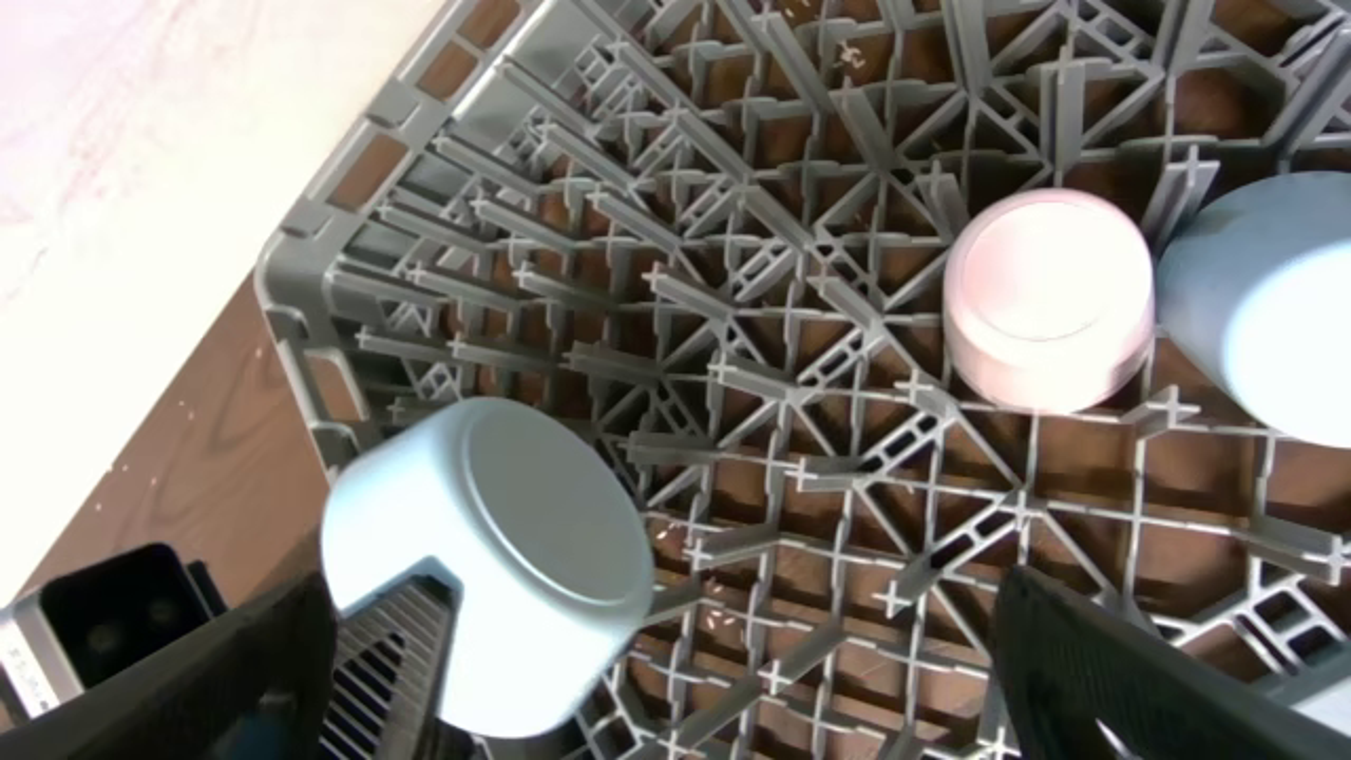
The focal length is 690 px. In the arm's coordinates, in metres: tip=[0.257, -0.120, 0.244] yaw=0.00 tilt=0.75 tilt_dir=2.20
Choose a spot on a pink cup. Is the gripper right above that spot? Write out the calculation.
Pink cup: pixel (1048, 275)
Spot straight below the gripper: (932, 533)
Error right in the image ≈ 0.052 m
Error up in the image ≈ 0.083 m
Image right, in the arm's axes = (cos(yaw), sin(yaw)) = (cos(0.00), sin(0.00)) = (1.000, 0.000)
Image up, in the arm's axes = (-sin(yaw), cos(yaw)) = (0.000, 1.000)
Move = error right · image right + error up · image up = 0.052 · (1.000, 0.000) + 0.083 · (0.000, 1.000) = (0.052, 0.083) m
New position = tip + move = (0.257, -0.120) + (0.052, 0.083) = (0.309, -0.037) m
Length of the move = √(0.052² + 0.083²) = 0.098 m
Lined up (within 0.02 m)? 0.098 ≥ 0.02, so no
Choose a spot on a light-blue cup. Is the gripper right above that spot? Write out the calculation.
Light-blue cup: pixel (1254, 267)
Spot straight below the gripper: (932, 533)
Error right in the image ≈ 0.102 m
Error up in the image ≈ 0.080 m
Image right, in the arm's axes = (cos(yaw), sin(yaw)) = (cos(0.00), sin(0.00)) = (1.000, 0.000)
Image up, in the arm's axes = (-sin(yaw), cos(yaw)) = (0.000, 1.000)
Move = error right · image right + error up · image up = 0.102 · (1.000, 0.000) + 0.080 · (0.000, 1.000) = (0.102, 0.080) m
New position = tip + move = (0.257, -0.120) + (0.102, 0.080) = (0.359, -0.040) m
Length of the move = √(0.102² + 0.080²) = 0.130 m
Lined up (within 0.02 m)? 0.130 ≥ 0.02, so no
